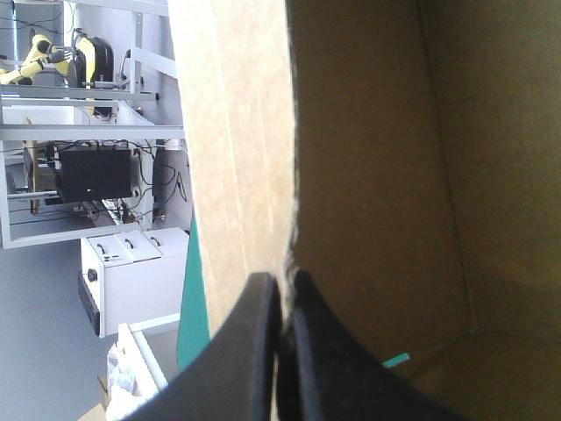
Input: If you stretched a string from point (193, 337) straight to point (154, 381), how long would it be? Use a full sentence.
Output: The vector from point (193, 337) to point (154, 381) has a length of 1.6 m.
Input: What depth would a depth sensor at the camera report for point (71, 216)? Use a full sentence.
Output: The camera is separated from point (71, 216) by 5.4 m.
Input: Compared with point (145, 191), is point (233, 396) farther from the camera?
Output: No.
